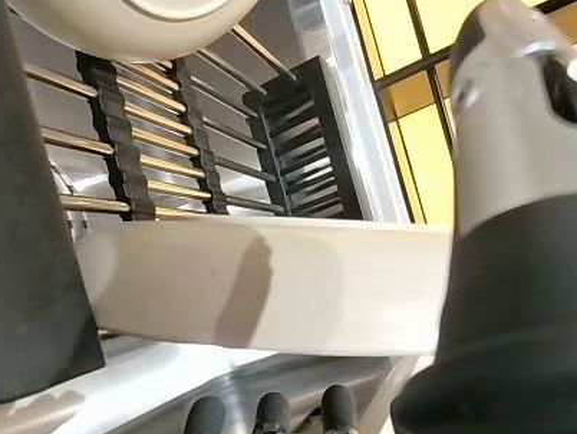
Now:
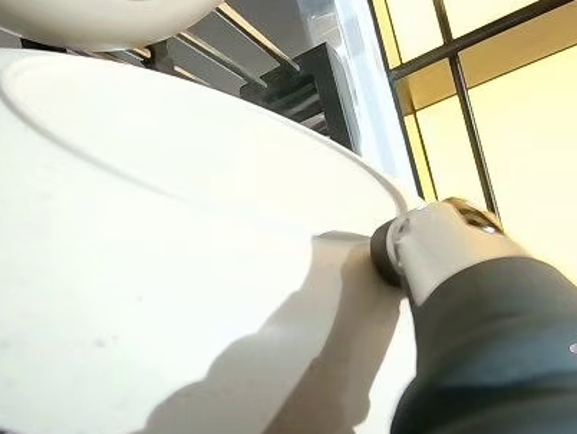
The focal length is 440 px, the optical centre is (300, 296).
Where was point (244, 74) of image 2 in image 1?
[248, 82]
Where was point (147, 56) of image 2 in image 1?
[169, 67]
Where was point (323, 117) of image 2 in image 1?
[318, 121]
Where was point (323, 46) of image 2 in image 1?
[316, 59]
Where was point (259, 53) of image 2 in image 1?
[261, 65]
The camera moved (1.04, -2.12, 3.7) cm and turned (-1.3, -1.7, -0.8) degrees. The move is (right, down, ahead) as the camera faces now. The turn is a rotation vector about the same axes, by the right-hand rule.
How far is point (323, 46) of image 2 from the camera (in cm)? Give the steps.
Match in image 1: (316, 59)
Lens distortion: small
Corrected for the turn = (316, 59) rotated by (1.3, 1.7, 0.8) degrees = (333, 46)
Parallax in x = 333 - 323 = 10 px
Pixels from centre = 333 - 300 = 33 px
Depth = (focal length * move right - pixels from centre * move ahead) / parallax = (440 * 1.04 - 33 * 3.7) / 10 = (457.6 - 122.1) / 10 = 335.5 / 10 = 33.5 cm
